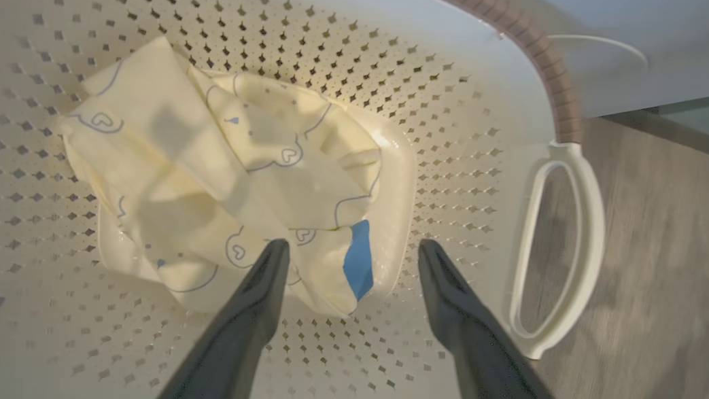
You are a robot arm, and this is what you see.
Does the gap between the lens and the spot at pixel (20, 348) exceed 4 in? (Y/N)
Y

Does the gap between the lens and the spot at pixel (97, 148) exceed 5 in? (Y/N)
Y

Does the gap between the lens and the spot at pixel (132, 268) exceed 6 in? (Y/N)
Y

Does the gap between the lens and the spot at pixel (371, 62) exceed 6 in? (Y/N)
Y

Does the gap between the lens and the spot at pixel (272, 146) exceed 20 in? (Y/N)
N

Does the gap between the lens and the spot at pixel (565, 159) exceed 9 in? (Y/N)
N

